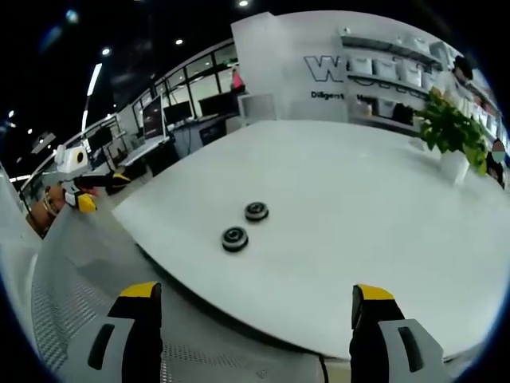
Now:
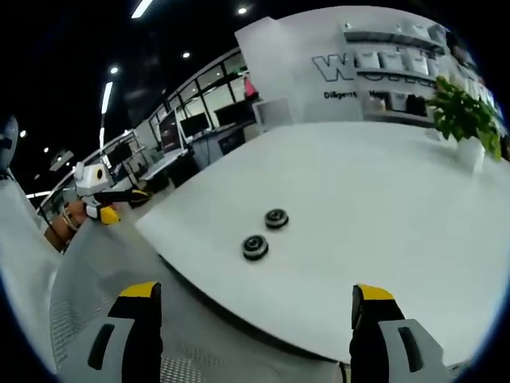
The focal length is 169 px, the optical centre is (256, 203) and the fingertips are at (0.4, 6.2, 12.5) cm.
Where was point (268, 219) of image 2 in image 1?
[249, 212]
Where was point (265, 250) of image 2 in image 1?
[245, 243]
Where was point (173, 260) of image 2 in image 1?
[151, 250]
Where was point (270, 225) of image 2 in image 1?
[250, 217]
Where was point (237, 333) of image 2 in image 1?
[218, 326]
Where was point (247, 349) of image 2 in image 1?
[229, 342]
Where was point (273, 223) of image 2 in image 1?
[253, 215]
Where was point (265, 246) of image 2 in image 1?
[245, 238]
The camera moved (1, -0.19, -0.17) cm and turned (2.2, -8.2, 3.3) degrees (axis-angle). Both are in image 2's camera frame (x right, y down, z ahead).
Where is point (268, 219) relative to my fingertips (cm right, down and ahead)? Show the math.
In image 1: (249, 212)
Lens distortion: small
Corrected for the turn = (249, 212) rotated by (-2.2, 8.2, -3.3) degrees = (274, 218)
Shift in x = 274 - 268 = 6 px, too small to triangulate
Depth: about 29.9 cm
Right of the camera = (x - centre x) * depth / focal length = (268 - 256) * 29.9 / 169 = 2.1 cm
Down from the camera = (y - centre y) * depth / focal length = (219 - 203) * 29.9 / 169 = 2.8 cm
Offset = (right, down, depth) - fingertips = (2.1, 2.8, 29.9) - (0.4, 6.2, 12.5) = (1.7, -3.4, 17.4) cm
Between the fingers? no
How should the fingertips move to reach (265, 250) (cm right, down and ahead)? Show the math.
In image 1: (245, 243)
Lens distortion: small
Corrected for the turn = (245, 243) rotated by (-2.2, 8.2, -3.3) degrees = (272, 250)
Shift in x = 272 - 265 = 7 px, too small to triangulate
Depth: about 25.2 cm
Right of the camera: about 1.3 cm
Down from the camera: about 7.2 cm
Offset = (right, down, depth) - fingertips = (1.3, 7.2, 25.2) - (0.4, 6.2, 12.5) = (0.9, 1.0, 12.7) cm
Between the fingers? no
